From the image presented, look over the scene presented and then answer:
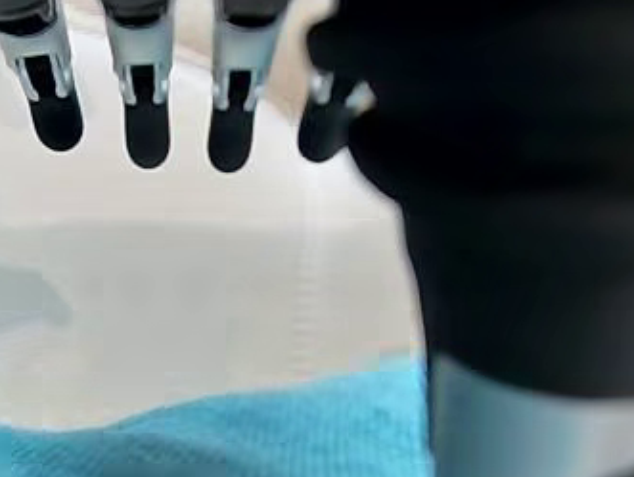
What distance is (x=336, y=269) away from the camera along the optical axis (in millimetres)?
269

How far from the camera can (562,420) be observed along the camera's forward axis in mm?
64

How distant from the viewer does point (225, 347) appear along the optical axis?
0.23 m

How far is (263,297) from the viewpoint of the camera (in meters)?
0.24

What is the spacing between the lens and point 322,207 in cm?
26.4

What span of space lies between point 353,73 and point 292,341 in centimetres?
19.7

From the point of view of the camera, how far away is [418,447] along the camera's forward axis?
0.466 feet

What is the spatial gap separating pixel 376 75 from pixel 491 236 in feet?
0.06

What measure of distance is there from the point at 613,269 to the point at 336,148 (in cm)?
9.9

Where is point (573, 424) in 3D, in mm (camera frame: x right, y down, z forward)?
(25, 19, 64)

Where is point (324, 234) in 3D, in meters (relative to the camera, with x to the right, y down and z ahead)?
(0.003, -0.002, 0.264)

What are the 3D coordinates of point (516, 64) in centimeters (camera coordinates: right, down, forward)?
(1.6, -1.4, 5.1)

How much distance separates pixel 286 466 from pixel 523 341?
0.09 m

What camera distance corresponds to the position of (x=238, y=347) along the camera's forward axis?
9.13 inches

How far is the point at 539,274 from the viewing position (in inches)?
2.21

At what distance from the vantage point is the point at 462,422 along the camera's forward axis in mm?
72

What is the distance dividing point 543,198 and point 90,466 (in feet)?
0.33
